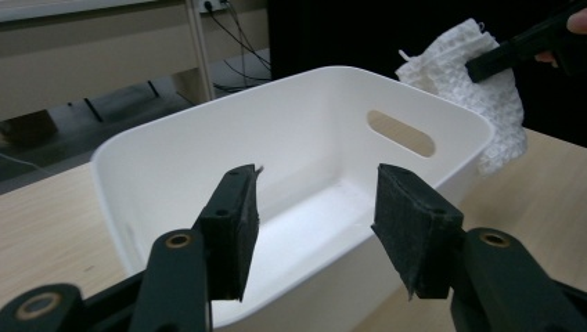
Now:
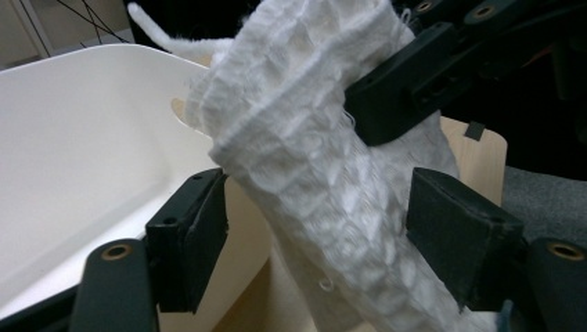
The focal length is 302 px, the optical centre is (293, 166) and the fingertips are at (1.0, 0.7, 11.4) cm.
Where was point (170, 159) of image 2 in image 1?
[346, 158]
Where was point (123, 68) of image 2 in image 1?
[340, 84]
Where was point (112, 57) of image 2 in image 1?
[333, 76]
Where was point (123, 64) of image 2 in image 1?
[340, 81]
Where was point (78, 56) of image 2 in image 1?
[310, 74]
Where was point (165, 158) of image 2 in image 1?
[342, 157]
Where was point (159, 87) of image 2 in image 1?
[362, 101]
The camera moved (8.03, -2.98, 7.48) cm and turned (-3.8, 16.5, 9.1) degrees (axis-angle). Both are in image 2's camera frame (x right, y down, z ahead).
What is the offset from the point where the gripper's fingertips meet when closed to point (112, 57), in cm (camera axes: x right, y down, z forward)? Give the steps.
Same point in image 1: (333, 76)
Lens distortion: small
Without the rotation = (333, 76) rotated by (3.8, -16.5, -9.1) degrees = (229, 54)
Disparity in x = 229 - 112 = 117 px
Pixels from centre = 229 - 293 = -64 px
Depth = (focal length * move right - pixels from centre * move ahead) / disparity = (302 * 8.03 - (-64) * 7.48) / 117 = (2425.06 - (-478.72)) / 117 = 2903.78 / 117 = 24.8 cm
Right of the camera: about -15.0 cm
Down from the camera: about -9.1 cm
From the fingertips = (right, down, depth) - fingertips = (-15.0, -9.1, 24.8) - (1.0, 0.7, 11.4) = (-16.0, -9.8, 13.4) cm
Between the fingers? no
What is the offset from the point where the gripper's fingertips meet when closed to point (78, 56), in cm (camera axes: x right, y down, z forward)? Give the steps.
Same point in image 1: (310, 74)
Lens distortion: small
Without the rotation = (310, 74) rotated by (3.8, -16.5, -9.1) degrees = (204, 54)
Disparity in x = 204 - 78 = 126 px
Pixels from centre = 204 - 293 = -89 px
Depth = (focal length * move right - pixels from centre * move ahead) / disparity = (302 * 8.03 - (-89) * 7.48) / 126 = (2425.06 - (-665.72)) / 126 = 3090.78 / 126 = 24.5 cm
Right of the camera: about -17.7 cm
Down from the camera: about -9.1 cm
From the fingertips = (right, down, depth) - fingertips = (-17.7, -9.1, 24.5) - (1.0, 0.7, 11.4) = (-18.7, -9.8, 13.1) cm
Between the fingers? no
